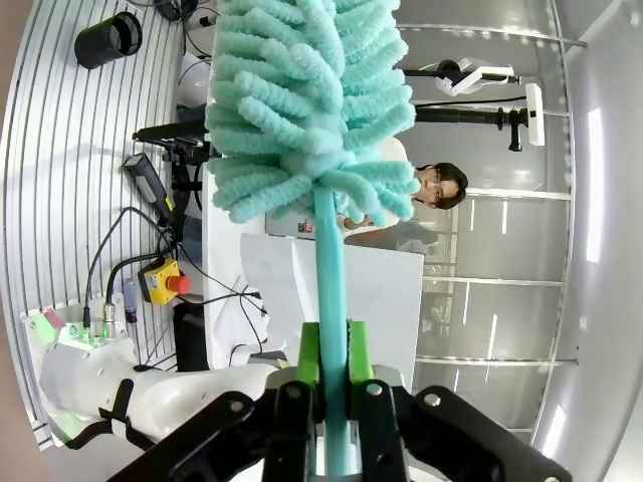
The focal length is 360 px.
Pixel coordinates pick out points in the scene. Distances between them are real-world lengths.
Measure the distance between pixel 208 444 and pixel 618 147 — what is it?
2.40m

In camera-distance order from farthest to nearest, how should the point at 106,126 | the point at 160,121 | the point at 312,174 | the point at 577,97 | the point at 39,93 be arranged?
1. the point at 577,97
2. the point at 160,121
3. the point at 106,126
4. the point at 39,93
5. the point at 312,174

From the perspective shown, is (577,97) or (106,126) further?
(577,97)

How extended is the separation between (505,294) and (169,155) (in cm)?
218.3

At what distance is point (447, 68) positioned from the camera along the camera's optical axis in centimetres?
108.4

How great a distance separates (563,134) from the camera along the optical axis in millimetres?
2041

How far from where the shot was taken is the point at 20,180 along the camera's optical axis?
1.124 ft

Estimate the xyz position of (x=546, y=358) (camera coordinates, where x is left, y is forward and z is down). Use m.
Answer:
(-1.483, 2.111, 0.693)

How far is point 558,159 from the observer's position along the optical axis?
2.06 metres

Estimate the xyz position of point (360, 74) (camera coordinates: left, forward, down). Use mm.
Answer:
(-12, 131, -72)

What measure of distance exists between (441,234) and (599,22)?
1887 millimetres

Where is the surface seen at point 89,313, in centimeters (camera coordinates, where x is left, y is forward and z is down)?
(36.3, 46.7, 8.6)

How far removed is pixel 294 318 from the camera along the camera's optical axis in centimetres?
70.1

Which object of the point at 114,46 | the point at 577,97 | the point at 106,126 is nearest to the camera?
the point at 114,46

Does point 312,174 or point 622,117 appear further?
point 622,117

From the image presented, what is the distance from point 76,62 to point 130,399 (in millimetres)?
483

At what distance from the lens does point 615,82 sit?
1515 millimetres

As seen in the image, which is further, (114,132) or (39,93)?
(114,132)

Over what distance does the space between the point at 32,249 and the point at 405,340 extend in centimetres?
65.3

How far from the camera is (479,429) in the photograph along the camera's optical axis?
0.297 feet

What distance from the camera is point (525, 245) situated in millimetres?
2116

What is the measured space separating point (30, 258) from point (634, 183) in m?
2.39

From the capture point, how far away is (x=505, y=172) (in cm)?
215.7
